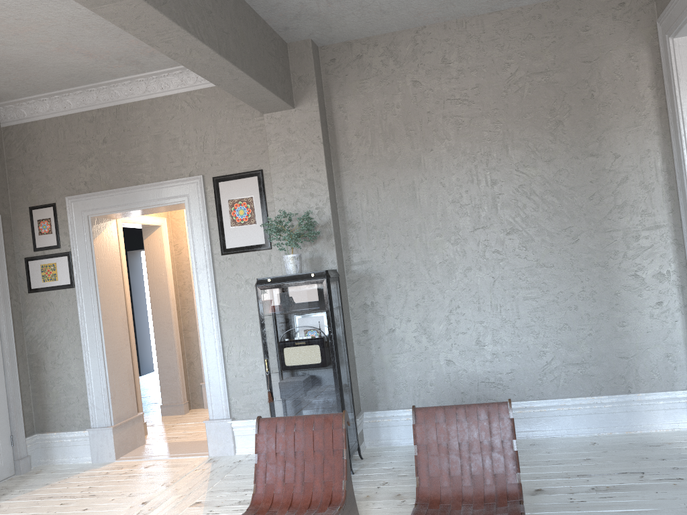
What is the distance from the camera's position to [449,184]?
184 inches

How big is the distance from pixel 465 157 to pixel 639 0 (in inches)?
66.5

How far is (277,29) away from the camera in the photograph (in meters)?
4.45

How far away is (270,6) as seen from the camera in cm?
406

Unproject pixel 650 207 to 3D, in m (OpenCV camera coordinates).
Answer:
(2.08, -0.37, 4.39)

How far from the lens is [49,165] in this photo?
5.42m

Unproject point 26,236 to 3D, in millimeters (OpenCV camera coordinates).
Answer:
(-3160, -195, 5479)

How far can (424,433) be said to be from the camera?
2.99 m

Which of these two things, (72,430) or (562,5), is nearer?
(562,5)

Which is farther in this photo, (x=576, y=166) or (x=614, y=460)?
(x=576, y=166)

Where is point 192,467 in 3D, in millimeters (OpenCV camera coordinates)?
(-1438, 1704, 4830)

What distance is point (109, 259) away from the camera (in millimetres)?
5536

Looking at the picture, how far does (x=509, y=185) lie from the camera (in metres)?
4.59

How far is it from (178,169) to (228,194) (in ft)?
1.71

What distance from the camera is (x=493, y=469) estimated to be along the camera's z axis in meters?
2.86

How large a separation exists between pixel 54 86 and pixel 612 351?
504 cm

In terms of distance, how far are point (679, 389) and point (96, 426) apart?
485 centimetres

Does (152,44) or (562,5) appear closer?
(152,44)

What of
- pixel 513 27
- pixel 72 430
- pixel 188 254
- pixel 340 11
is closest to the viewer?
pixel 340 11

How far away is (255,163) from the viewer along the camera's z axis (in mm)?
5013

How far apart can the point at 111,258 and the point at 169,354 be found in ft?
5.70

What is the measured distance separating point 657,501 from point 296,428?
200cm

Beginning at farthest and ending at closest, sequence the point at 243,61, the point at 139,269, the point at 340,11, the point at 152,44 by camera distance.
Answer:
1. the point at 139,269
2. the point at 340,11
3. the point at 243,61
4. the point at 152,44
